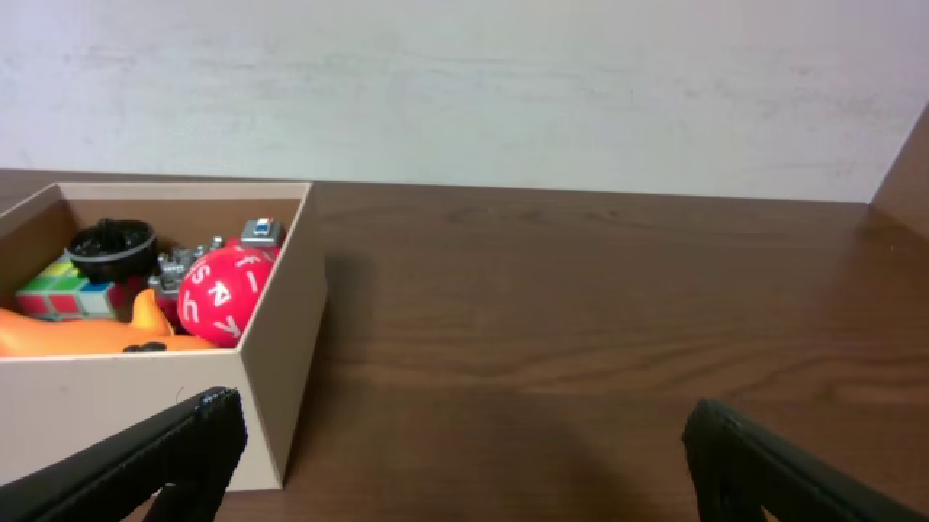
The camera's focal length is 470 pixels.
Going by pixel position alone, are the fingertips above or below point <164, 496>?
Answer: In the picture, the fingertips are above point <164, 496>.
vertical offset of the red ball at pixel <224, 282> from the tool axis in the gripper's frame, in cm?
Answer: It's 5.5 centimeters down in the gripper's frame.
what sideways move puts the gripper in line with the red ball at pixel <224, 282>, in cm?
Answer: Roughly 13.9 centimeters left.
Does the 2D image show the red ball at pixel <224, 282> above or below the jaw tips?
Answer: In the 2D image, the red ball at pixel <224, 282> is above the jaw tips.
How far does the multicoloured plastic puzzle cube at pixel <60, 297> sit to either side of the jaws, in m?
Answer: 0.263 meters left or so.
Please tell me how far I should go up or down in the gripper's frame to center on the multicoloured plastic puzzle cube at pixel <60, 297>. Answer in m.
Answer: It's 0.079 meters down.
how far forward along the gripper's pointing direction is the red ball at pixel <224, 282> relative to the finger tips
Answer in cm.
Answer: Roughly 17.0 centimeters.
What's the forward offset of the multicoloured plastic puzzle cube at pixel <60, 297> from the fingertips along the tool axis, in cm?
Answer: 19.3 centimeters more.
